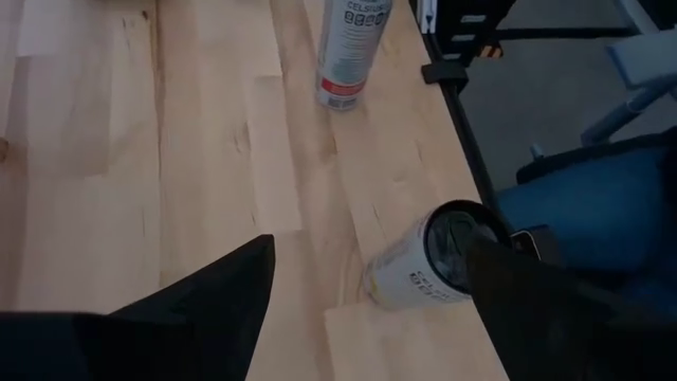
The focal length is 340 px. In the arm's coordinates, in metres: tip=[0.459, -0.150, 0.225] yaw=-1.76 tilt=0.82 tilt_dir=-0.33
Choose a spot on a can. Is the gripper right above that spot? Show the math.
Can: pixel (415, 276)
Spot straight below the gripper: (317, 325)
Error right in the picture: about 0.048 m
Error up in the picture: about 0.015 m
Picture right, in the arm's axes = (cos(yaw), sin(yaw)) = (cos(-1.76), sin(-1.76)) = (-0.188, -0.982)
Picture up, in the arm's axes = (-sin(yaw), cos(yaw)) = (0.982, -0.188)
Move = error right * picture right + error up * picture up = 0.048 * (-0.188, -0.982) + 0.015 * (0.982, -0.188) = (0.006, -0.050) m
Target = tip + move = (0.459, -0.150) + (0.006, -0.050) = (0.465, -0.200) m
Length of the move = sqrt(0.006^2 + (-0.050)^2) = 0.050 m
Lined up (within 0.02 m)? 0.050 >= 0.02, so no
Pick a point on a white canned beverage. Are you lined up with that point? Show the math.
White canned beverage: pixel (355, 17)
Spot straight below the gripper: (317, 325)
Error right in the picture: about 0.013 m
Error up in the picture: about 0.217 m
Picture right, in the arm's axes = (cos(yaw), sin(yaw)) = (cos(-1.76), sin(-1.76)) = (-0.188, -0.982)
Picture up, in the arm's axes = (-sin(yaw), cos(yaw)) = (0.982, -0.188)
Move = error right * picture right + error up * picture up = 0.013 * (-0.188, -0.982) + 0.217 * (0.982, -0.188) = (0.211, -0.054) m
Target = tip + move = (0.459, -0.150) + (0.211, -0.054) = (0.670, -0.204) m
Length of the move = sqrt(0.211^2 + (-0.054)^2) = 0.218 m
Lined up (within 0.02 m)? 0.218 >= 0.02, so no
